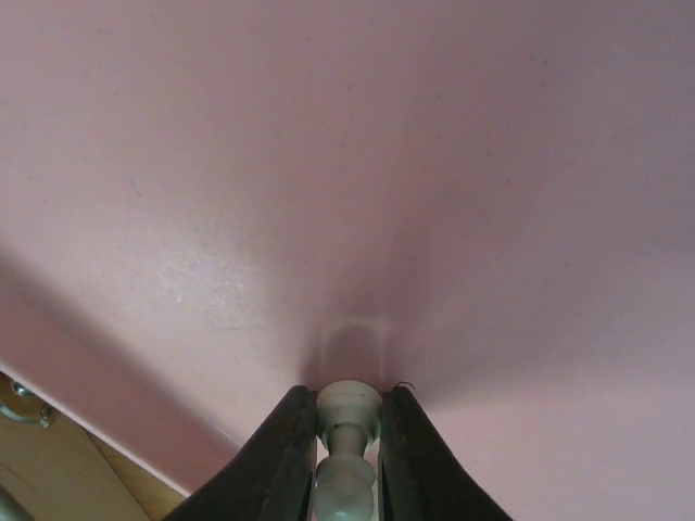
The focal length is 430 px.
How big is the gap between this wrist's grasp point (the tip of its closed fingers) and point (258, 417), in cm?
2.4

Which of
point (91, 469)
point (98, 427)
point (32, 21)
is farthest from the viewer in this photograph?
point (91, 469)

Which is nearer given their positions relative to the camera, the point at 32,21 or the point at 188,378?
the point at 32,21

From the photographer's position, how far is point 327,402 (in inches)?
3.56

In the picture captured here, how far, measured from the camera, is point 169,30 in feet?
0.21

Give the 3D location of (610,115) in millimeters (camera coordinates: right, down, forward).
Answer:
(42, -23, 67)

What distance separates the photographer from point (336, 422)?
87mm

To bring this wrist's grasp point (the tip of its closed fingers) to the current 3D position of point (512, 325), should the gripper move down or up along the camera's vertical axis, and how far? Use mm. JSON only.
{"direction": "up", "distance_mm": 21}

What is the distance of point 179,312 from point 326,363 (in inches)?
1.29

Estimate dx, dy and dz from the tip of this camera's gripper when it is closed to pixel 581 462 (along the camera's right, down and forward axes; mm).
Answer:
(57, 17, 9)

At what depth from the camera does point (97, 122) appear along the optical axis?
2.80 inches

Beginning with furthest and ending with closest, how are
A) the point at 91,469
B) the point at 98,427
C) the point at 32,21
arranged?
the point at 91,469
the point at 98,427
the point at 32,21

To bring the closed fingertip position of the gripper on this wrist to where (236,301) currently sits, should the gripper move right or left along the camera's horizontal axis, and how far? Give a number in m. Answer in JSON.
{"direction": "left", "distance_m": 0.024}

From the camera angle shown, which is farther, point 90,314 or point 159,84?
point 90,314

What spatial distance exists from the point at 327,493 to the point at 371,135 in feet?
0.21

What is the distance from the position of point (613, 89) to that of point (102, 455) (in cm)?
14.4

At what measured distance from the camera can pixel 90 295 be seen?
0.09m

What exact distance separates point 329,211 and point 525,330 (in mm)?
47

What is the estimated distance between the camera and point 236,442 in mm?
106

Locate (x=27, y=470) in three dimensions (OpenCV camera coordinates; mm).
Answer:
(-72, 47, 94)

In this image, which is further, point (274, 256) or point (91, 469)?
point (91, 469)

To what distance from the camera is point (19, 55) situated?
0.07 meters

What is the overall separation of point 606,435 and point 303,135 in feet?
0.32

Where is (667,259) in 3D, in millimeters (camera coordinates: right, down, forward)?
(59, 0, 78)

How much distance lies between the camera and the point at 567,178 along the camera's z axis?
2.82 inches

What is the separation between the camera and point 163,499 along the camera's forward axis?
0.408ft
